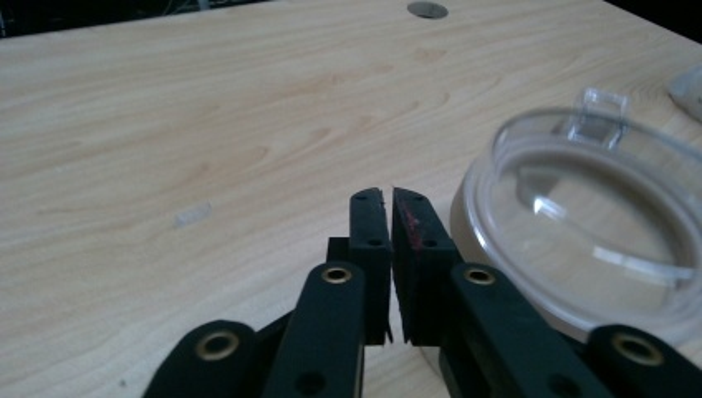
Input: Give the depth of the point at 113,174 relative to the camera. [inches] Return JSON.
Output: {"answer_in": 9.2}
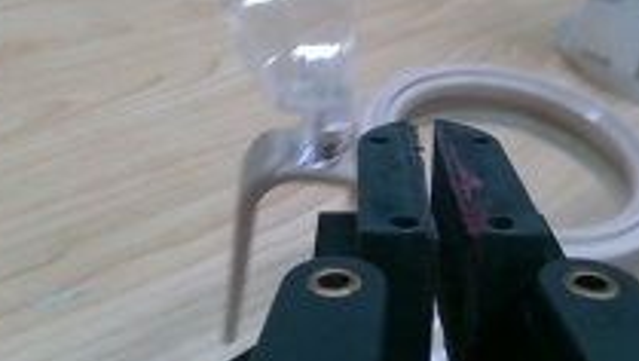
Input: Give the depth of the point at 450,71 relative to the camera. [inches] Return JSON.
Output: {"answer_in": 7.4}
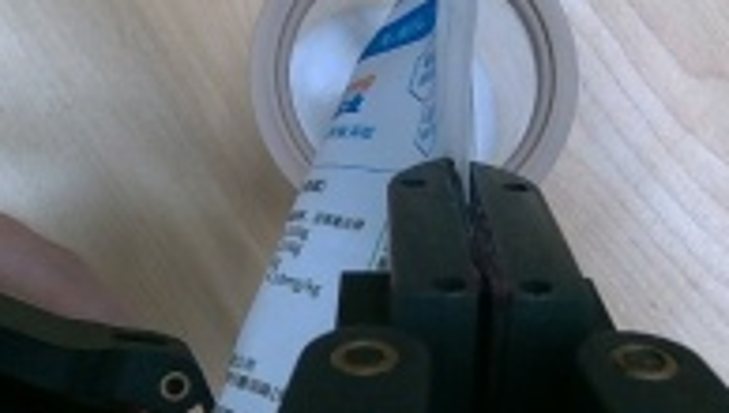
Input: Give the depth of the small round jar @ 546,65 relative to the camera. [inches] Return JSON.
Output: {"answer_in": 7.7}
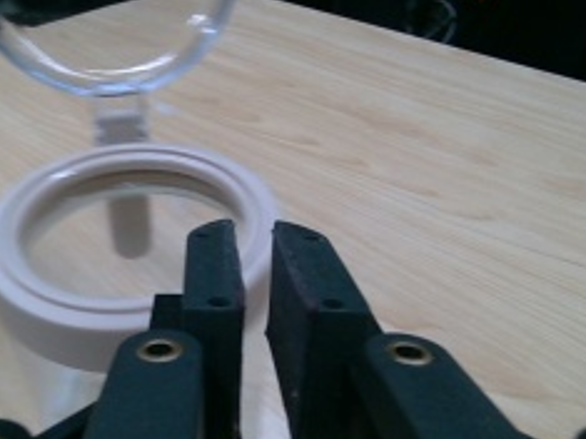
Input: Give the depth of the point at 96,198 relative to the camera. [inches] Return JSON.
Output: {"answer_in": 6.4}
